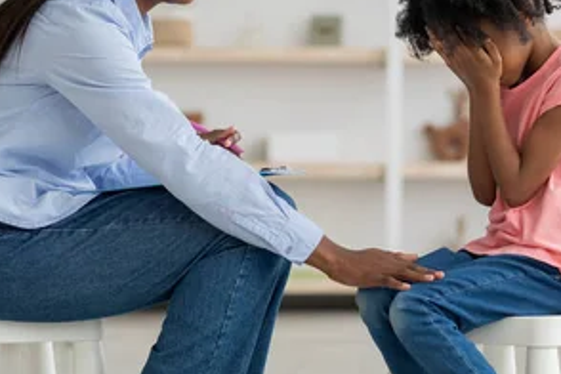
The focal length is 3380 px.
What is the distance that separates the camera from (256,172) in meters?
4.62

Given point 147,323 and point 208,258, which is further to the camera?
point 147,323

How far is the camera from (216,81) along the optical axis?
1100cm

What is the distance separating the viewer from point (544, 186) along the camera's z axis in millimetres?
4793

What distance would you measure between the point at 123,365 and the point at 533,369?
320cm

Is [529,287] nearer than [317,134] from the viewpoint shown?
Yes

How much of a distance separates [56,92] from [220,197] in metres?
0.36

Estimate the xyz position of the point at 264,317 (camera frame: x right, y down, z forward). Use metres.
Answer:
(-0.02, 0.18, 4.78)

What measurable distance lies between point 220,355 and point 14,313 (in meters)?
0.29

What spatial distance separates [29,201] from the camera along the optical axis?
15.3 ft

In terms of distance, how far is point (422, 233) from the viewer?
11108 mm

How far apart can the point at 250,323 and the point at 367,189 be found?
21.2 feet

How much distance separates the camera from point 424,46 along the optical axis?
16.2 ft

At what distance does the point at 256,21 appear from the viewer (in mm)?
11000

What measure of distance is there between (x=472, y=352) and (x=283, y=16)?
6546mm

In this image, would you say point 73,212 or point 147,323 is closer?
point 73,212

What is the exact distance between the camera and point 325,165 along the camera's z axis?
35.1 feet

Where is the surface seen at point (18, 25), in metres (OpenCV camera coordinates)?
(-0.36, -0.22, 4.68)

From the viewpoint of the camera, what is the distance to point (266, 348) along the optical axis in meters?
4.85

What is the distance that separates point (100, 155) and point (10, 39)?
293 millimetres

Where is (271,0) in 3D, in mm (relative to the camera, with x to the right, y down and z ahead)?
(-28, -605, 11006)
